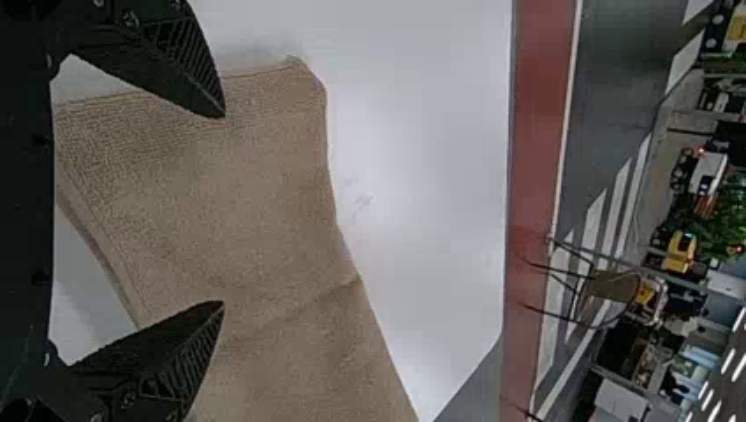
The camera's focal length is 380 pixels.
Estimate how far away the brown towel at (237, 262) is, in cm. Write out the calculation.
Real span ≈ 16.8 cm
Endpoints: (119, 295), (340, 234)
Span in the image = √((340 − 119)² + (295 − 234)²) = 229 px
Distance from the camera = focal length × real span ÷ span in the image = 380 × 16.8 ÷ 229 = 27.9 cm
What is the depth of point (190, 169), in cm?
24.7
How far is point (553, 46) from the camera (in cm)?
256.8
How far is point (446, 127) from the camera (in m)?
0.45
